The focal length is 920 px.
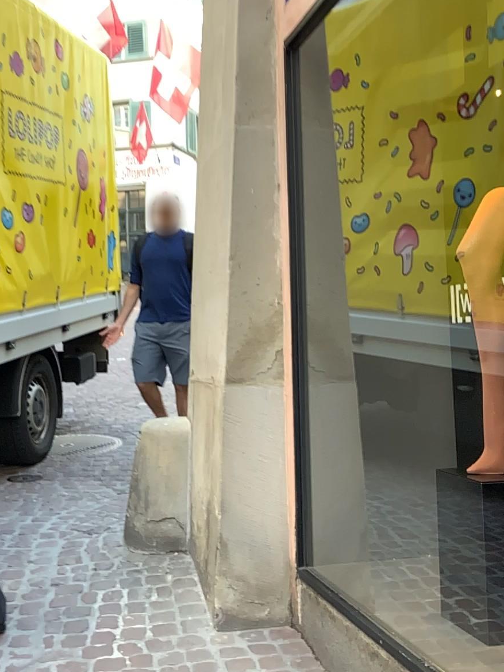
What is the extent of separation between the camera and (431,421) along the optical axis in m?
3.21

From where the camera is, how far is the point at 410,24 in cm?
300

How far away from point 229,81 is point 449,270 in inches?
42.9

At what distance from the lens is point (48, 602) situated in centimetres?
330

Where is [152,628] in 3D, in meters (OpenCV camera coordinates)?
(-0.34, 0.98, 3.09)

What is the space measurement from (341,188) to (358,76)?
1.32 ft

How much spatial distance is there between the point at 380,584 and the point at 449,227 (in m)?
1.24

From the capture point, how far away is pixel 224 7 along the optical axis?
352 cm

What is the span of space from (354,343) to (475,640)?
4.15 feet

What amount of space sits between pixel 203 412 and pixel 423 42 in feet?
5.29

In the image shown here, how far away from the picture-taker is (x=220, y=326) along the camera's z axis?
11.3 ft

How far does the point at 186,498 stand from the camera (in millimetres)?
3681

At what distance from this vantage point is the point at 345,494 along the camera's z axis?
122 inches

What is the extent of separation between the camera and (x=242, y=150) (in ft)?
10.8

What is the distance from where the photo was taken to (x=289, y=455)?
315cm

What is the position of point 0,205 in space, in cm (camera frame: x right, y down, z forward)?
(-133, -69, 484)

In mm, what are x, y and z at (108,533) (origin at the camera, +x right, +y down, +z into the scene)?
(-634, 874, 4074)
